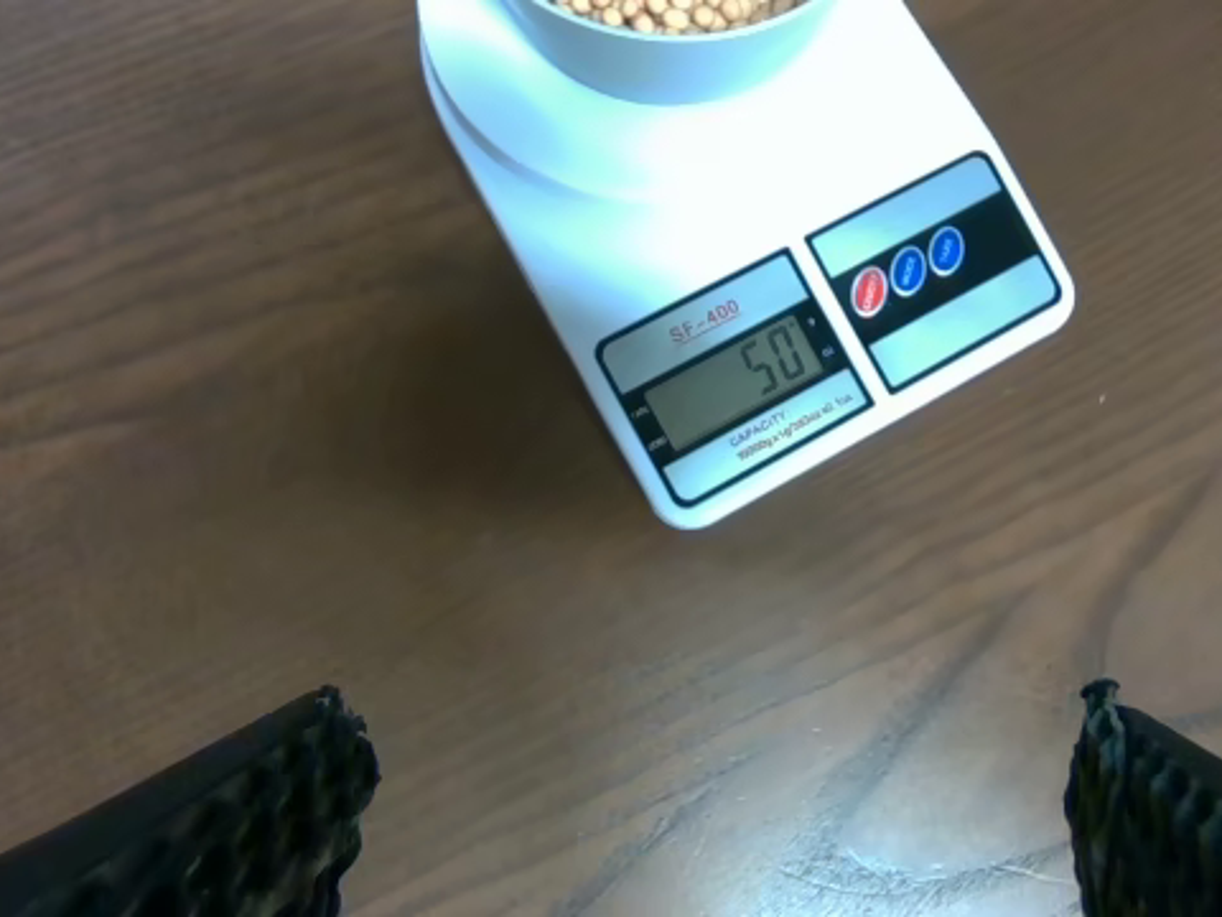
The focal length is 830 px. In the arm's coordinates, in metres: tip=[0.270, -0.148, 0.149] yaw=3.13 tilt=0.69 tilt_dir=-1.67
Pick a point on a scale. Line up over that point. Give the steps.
Scale: pixel (670, 179)
Going straight down, the gripper lands at: (684, 690)
Error right in the image ≈ -0.008 m
Error up in the image ≈ 0.147 m
Image right, in the arm's axes = (cos(yaw), sin(yaw)) = (cos(3.13), sin(3.13)) = (-1.000, 0.012)
Image up, in the arm's axes = (-sin(yaw), cos(yaw)) = (-0.012, -1.000)
Move = error right * image right + error up * image up = -0.008 * (-1.000, 0.012) + 0.147 * (-0.012, -1.000) = (0.006, -0.147) m
New position = tip + move = (0.270, -0.148) + (0.006, -0.147) = (0.276, -0.295) m
Length of the move = sqrt(0.006^2 + (-0.147)^2) = 0.147 m
Lined up already (within 0.02 m)? 0.147 >= 0.02, so no
